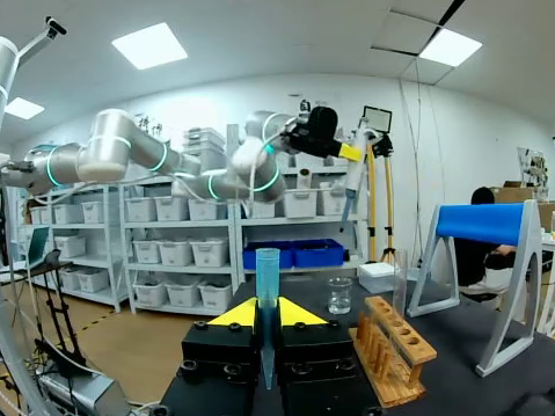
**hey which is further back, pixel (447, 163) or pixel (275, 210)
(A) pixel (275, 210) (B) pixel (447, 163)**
B

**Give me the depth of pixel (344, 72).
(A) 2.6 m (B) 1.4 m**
A

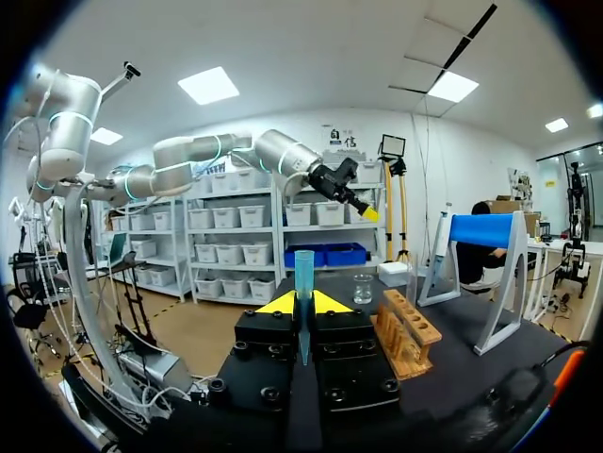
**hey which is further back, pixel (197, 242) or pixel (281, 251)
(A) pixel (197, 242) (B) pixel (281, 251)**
A

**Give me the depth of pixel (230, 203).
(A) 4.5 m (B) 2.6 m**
B

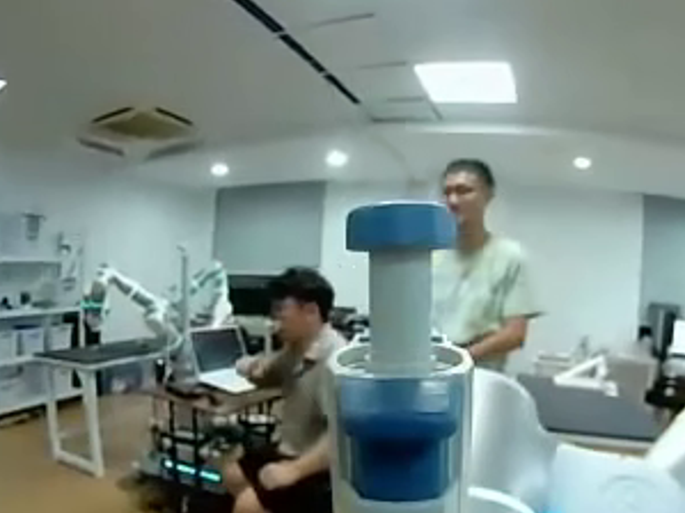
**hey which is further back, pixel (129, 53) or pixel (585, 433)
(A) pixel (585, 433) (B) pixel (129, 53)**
B

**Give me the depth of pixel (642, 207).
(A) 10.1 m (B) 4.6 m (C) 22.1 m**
B

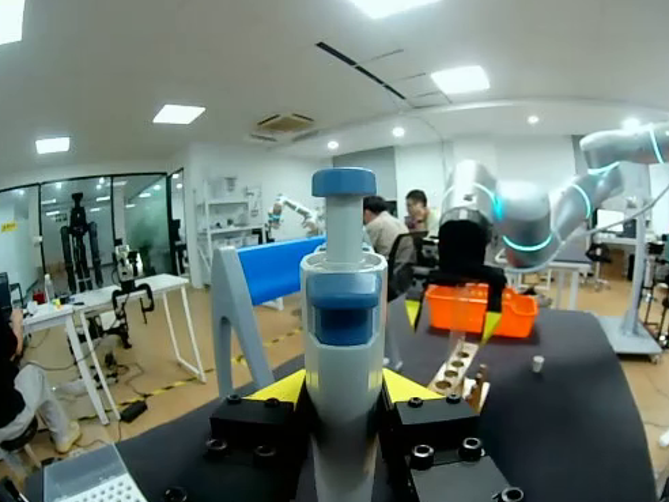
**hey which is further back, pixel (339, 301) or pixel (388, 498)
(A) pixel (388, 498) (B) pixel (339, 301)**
A

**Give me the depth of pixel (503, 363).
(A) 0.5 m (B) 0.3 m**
A

